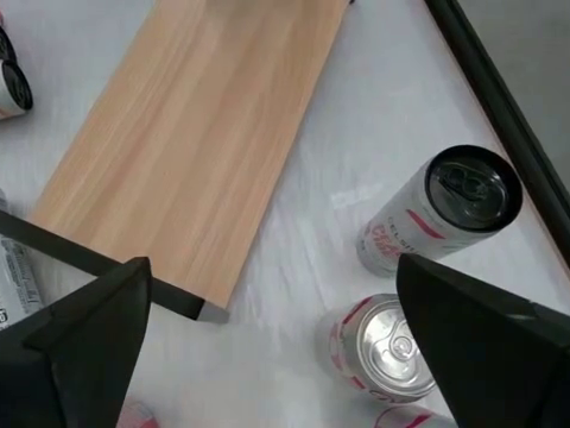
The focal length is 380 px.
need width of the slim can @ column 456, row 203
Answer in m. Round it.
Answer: I'd put it at 0.06m.
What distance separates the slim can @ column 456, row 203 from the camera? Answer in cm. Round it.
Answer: Close to 22cm.
